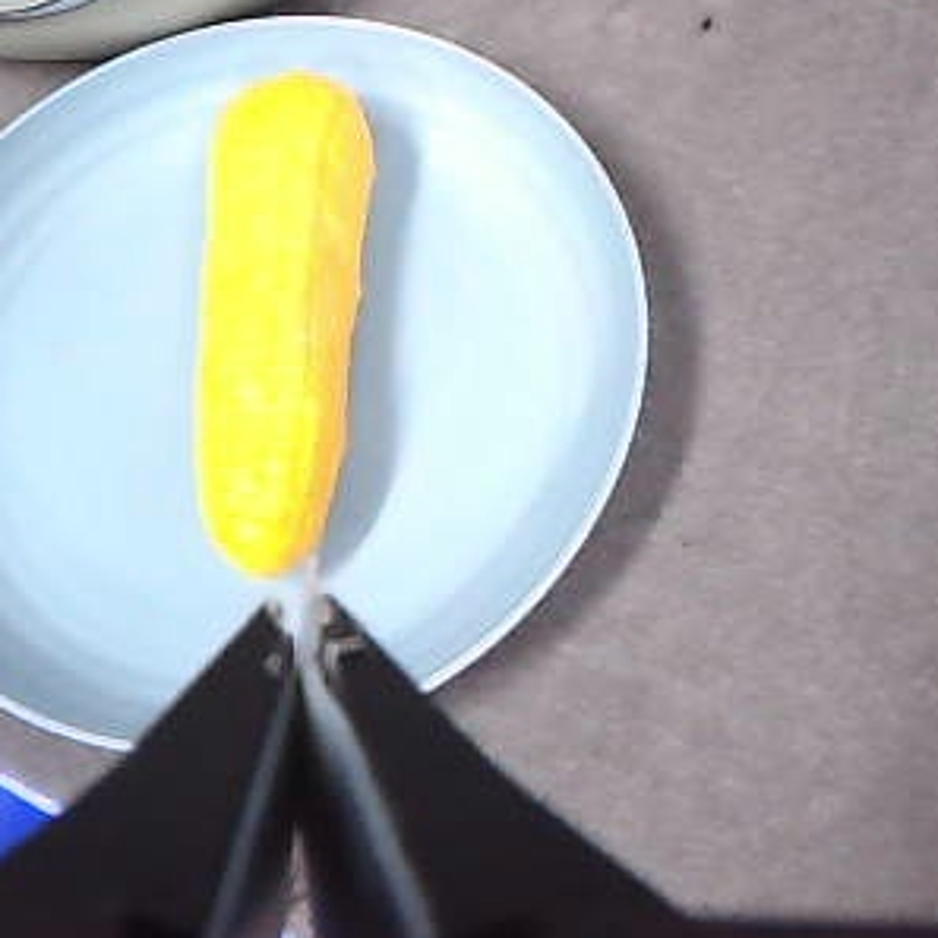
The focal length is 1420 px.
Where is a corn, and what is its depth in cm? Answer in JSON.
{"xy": [288, 162], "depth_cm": 35.4}
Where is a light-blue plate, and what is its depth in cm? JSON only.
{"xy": [20, 399], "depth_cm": 38.3}
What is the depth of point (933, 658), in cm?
30.4
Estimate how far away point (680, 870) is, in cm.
29.7
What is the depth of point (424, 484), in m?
0.344
